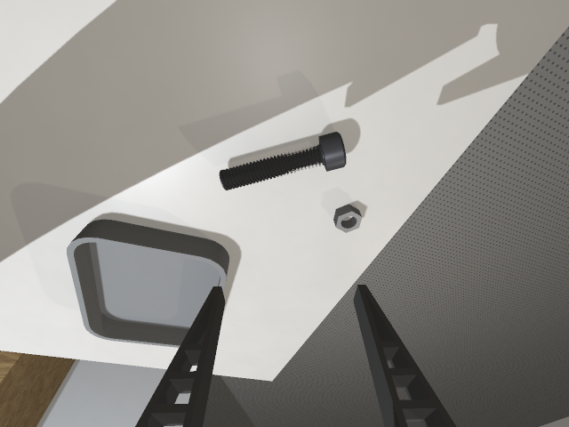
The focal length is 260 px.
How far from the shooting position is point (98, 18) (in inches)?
6.83

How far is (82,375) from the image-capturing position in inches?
56.09

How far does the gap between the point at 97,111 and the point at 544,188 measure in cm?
148.7

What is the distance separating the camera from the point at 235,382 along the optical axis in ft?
6.711

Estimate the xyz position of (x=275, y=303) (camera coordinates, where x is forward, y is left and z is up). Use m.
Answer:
(0.375, 0.014, -0.133)

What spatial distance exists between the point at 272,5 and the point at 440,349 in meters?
2.332

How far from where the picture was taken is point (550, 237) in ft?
4.010

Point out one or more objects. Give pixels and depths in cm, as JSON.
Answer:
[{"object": "nut", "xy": [348, 222], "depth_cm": 28.4}, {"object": "bolt", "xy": [287, 162], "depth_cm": 22.0}, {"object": "tray", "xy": [142, 280], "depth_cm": 32.8}]

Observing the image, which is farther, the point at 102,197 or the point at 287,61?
the point at 102,197

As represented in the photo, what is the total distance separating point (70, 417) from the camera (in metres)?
1.287

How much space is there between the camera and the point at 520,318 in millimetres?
1658

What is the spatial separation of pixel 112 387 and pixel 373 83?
1940mm

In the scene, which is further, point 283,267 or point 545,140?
point 545,140

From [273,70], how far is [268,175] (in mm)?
82

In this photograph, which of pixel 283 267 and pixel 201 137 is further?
pixel 283 267

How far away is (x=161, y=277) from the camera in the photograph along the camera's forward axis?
1.072 ft

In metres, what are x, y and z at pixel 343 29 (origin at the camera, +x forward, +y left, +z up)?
(0.183, -0.042, 0.132)

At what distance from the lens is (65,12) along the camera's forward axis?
17.1 centimetres
